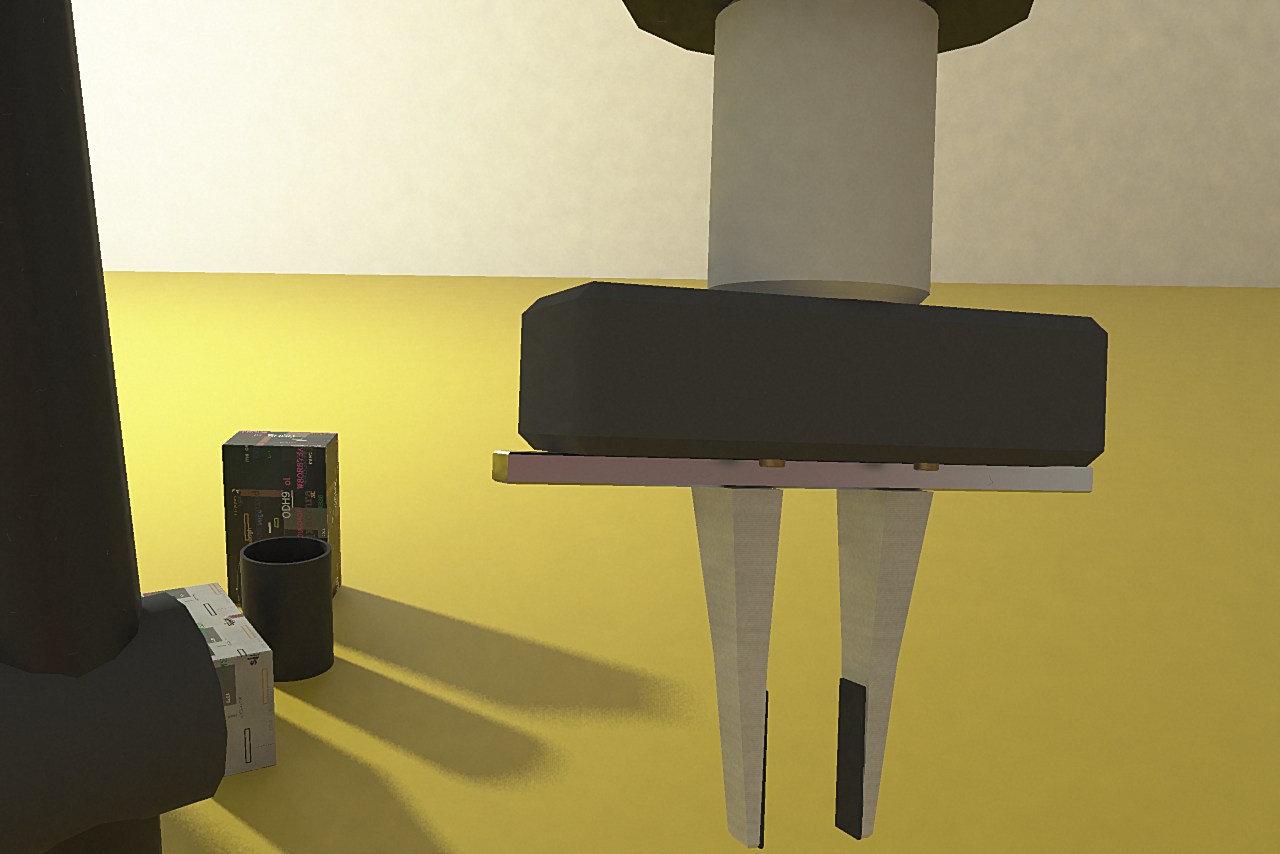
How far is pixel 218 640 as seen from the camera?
3.269 ft

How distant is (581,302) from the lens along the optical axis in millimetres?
230

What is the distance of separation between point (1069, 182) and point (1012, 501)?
286.6cm

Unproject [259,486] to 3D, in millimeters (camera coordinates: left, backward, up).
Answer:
(380, -1301, -59)

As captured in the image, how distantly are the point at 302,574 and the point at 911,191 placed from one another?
3.162 feet

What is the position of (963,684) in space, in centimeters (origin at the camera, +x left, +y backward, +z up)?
(-29.6, -119.0, -23.5)

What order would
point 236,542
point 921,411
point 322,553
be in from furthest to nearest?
point 236,542 > point 322,553 > point 921,411

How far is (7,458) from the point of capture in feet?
1.906

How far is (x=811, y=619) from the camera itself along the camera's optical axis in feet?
4.384

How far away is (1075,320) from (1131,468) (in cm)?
184.5

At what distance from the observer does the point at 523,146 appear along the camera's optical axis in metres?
4.063

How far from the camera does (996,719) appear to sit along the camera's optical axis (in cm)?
112.1

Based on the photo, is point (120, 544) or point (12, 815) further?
point (120, 544)

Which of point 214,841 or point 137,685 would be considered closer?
point 137,685

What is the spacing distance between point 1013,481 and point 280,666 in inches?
38.38

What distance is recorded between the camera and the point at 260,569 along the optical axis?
112.8 centimetres

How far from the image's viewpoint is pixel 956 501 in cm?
178.0
